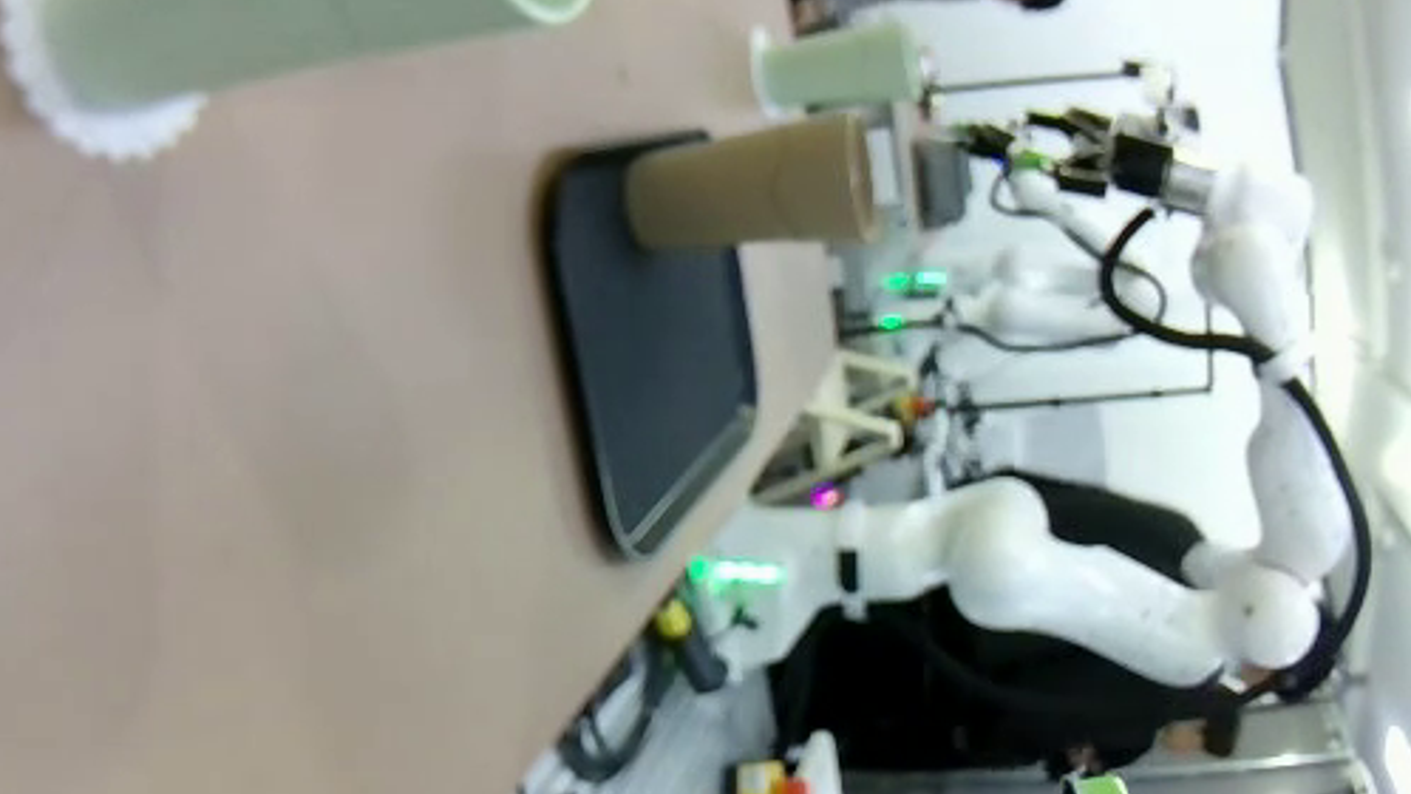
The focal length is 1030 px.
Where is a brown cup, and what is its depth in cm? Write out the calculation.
Pixel: (789, 182)
Edge pixels: (749, 135), (753, 239)
Size in pixels = √((753 - 749)² + (239 - 135)²) = 104 px
Physical size ≈ 6.1 cm
Depth = focal length · physical size / size in pixels = 1030 · 6.1 / 104 = 60.4 cm
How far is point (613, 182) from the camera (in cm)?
63.0
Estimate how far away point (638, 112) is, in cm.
72.2
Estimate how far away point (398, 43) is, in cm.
24.6
